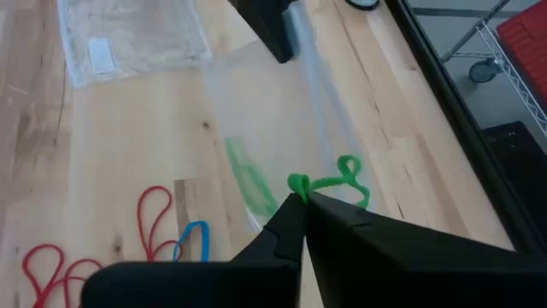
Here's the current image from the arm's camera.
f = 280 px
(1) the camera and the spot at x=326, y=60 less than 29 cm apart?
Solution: No
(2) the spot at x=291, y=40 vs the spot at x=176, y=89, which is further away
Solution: spot at x=176, y=89
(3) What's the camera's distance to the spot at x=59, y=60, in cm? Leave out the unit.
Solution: 30
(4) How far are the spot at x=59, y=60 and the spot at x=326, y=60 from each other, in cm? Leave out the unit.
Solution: 31
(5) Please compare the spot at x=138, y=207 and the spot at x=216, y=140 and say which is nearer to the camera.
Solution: spot at x=138, y=207
